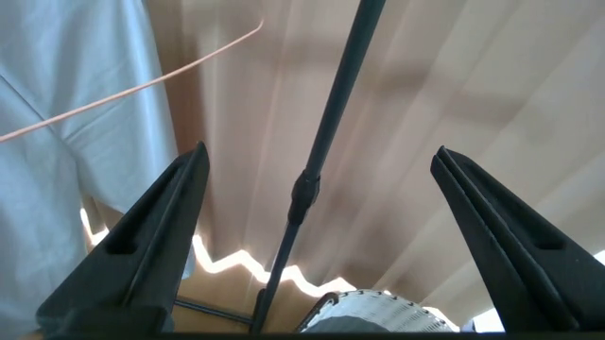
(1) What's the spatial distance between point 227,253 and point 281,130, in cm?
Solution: 56.9 centimetres
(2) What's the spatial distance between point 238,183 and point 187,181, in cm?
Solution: 62.8 centimetres
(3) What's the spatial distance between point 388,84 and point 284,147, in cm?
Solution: 24.7 centimetres
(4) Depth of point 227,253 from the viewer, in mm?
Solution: 1018 millimetres
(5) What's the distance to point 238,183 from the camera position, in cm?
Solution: 75.2 centimetres
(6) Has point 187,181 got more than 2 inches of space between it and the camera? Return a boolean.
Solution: True
